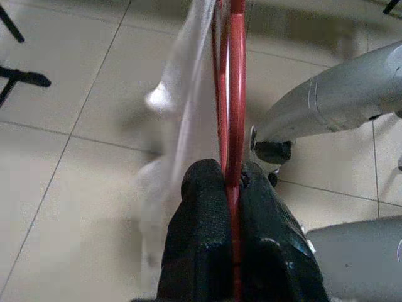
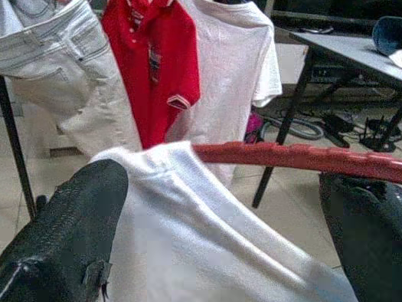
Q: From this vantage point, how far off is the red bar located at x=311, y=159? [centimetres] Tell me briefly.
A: The red bar located at x=311, y=159 sits about 8.5 cm away.
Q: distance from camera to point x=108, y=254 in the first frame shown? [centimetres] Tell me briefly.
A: Roughly 77.0 cm.
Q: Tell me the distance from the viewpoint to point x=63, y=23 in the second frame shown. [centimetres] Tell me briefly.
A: The depth is 57.2 cm.
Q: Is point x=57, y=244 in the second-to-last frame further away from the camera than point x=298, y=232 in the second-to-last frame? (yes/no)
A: yes
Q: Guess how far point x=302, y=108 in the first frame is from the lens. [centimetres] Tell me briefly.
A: Roughly 41.1 cm.
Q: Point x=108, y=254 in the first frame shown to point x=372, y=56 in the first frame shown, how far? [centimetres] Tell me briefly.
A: It comes to 79.9 cm.
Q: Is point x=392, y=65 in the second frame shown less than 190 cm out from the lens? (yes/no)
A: yes
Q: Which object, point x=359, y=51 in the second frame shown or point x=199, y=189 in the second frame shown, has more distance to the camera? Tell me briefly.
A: The more distant is point x=359, y=51 in the second frame shown.
